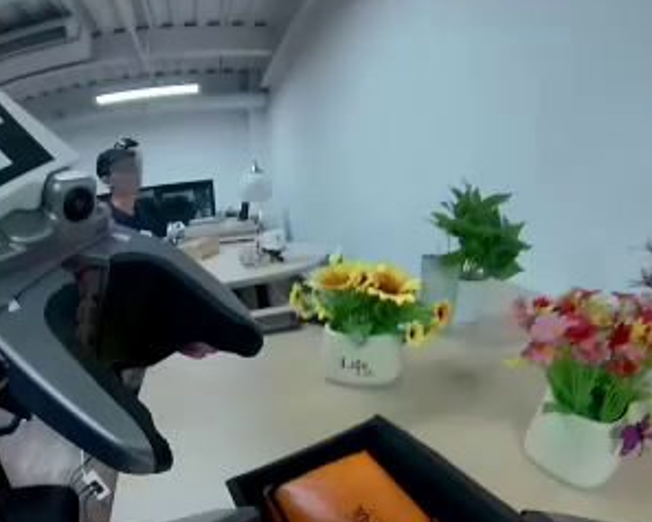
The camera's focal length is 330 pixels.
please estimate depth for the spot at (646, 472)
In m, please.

0.206 m

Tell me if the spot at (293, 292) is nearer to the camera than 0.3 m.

no

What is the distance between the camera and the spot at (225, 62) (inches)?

187.3 in

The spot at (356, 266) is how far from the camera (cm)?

46.5 cm

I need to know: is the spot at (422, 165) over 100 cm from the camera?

yes

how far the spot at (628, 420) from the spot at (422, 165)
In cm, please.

144.2 cm

